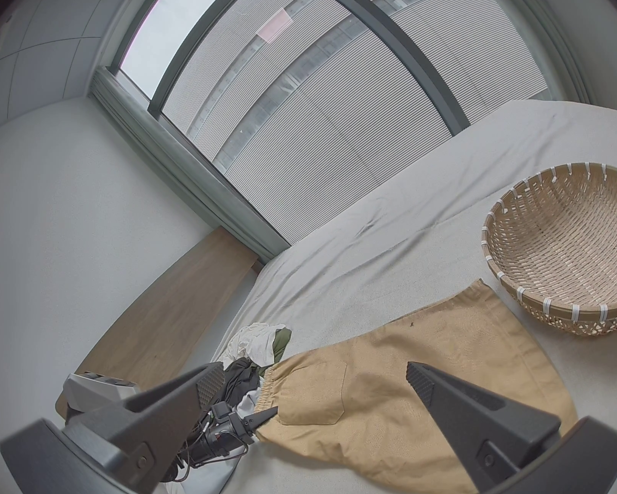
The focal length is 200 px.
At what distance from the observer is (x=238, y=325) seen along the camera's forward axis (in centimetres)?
91.3

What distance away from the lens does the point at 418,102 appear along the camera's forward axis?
2.916 ft

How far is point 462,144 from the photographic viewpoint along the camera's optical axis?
2.150ft

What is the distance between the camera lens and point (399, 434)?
0.168m

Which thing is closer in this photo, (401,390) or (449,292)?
(401,390)

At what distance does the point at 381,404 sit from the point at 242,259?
53.08 inches

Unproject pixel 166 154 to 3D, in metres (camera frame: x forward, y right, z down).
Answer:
(1.171, -1.009, -0.673)

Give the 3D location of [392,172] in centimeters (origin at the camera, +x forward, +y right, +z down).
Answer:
(110.4, 50.2, -45.8)

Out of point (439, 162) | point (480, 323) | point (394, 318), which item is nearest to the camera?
point (480, 323)

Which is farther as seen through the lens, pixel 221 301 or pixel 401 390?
pixel 221 301

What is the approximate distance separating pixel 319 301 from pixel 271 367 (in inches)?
9.21

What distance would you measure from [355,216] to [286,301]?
0.505 m

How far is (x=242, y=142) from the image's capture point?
1272 millimetres

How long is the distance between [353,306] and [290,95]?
1.227 m

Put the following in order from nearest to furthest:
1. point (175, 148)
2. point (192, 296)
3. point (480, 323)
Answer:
point (480, 323), point (192, 296), point (175, 148)

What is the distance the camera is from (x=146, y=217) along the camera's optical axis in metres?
1.096

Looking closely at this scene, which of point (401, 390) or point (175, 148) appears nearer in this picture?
point (401, 390)

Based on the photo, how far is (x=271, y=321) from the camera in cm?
69.1

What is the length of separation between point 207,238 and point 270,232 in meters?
0.445

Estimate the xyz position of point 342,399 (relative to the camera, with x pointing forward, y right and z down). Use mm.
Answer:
(236, 48, 221)

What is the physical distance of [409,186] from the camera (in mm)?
724

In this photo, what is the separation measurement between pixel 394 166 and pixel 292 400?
1.229 metres

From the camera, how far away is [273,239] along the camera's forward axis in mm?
1429
